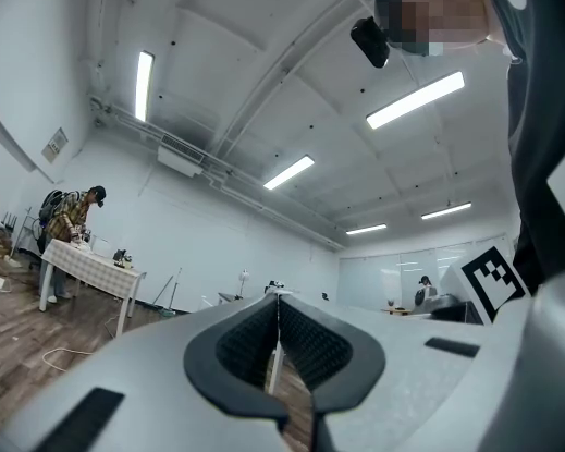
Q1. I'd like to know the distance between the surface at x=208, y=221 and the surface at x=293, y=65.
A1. Measured in 3D, the distance from the surface at x=208, y=221 to the surface at x=293, y=65 is 3.40 metres.

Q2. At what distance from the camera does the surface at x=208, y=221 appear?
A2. From the lens, the surface at x=208, y=221 is about 3.58 metres away.

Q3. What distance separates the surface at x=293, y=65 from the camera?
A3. In camera coordinates, the surface at x=293, y=65 has a depth of 1.62 metres.

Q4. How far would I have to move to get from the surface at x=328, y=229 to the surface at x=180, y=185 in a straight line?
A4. The Euclidean distance from the surface at x=328, y=229 to the surface at x=180, y=185 measures 5.06 metres.

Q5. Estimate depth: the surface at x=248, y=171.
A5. Along the camera's viewing axis, the surface at x=248, y=171 is 4.12 metres out.

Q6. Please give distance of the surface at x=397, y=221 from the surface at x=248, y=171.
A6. Measured in 3D, the distance from the surface at x=397, y=221 to the surface at x=248, y=171 is 5.01 metres.

